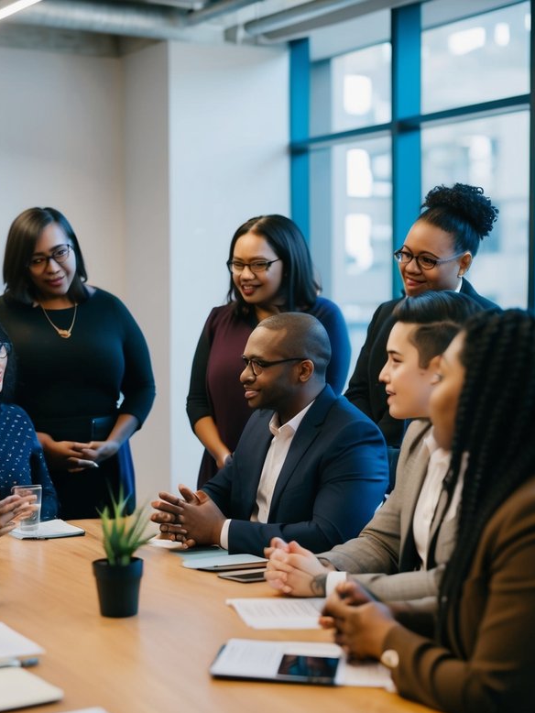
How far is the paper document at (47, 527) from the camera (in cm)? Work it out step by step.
Endpoints: (10, 534), (82, 528)
Real span ≈ 22.5 cm
Span in the image = sqrt((82 - 10)^2 + (534 - 528)^2) = 72 px
Focal length ≈ 1050 px
Distance from the camera = focal length * real span / span in the image = 1050 * 22.5 / 72 = 328.1 cm
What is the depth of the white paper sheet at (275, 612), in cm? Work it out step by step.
Endpoints: (226, 603), (323, 603)
Real span ≈ 21.6 cm
Span in the image = 323 - 226 = 97 px
Distance from the camera = focal length * real span / span in the image = 1050 * 21.6 / 97 = 233.8 cm
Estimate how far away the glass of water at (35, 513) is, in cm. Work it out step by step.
Endpoints: (27, 485), (29, 533)
Real span ≈ 14.5 cm
Span in the image = sqrt((29 - 27)^2 + (533 - 485)^2) = 48 px
Distance from the camera = focal length * real span / span in the image = 1050 * 14.5 / 48 = 317.2 cm
